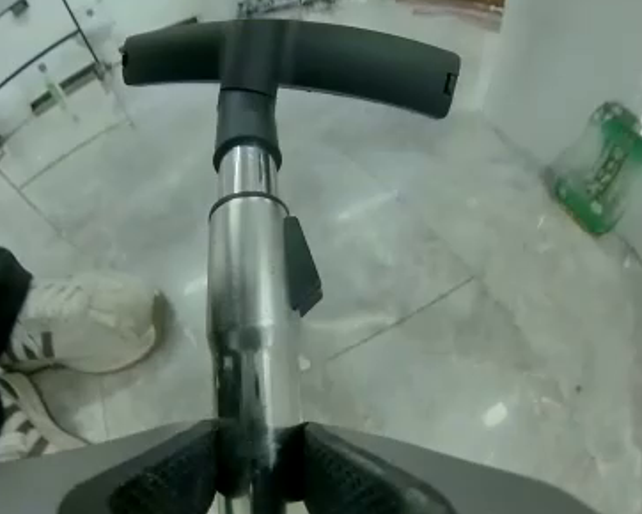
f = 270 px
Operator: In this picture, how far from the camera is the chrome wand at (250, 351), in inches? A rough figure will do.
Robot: 4 inches.
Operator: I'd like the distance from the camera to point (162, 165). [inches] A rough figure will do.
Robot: 18 inches.
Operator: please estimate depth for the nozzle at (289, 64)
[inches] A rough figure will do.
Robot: 6 inches.
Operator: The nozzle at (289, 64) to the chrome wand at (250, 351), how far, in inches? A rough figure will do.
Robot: 7 inches.
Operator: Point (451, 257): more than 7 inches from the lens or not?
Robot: Yes.
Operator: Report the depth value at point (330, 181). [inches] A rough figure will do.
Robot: 15 inches.
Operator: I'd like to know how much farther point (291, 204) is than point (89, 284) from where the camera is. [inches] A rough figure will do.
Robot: 6 inches.
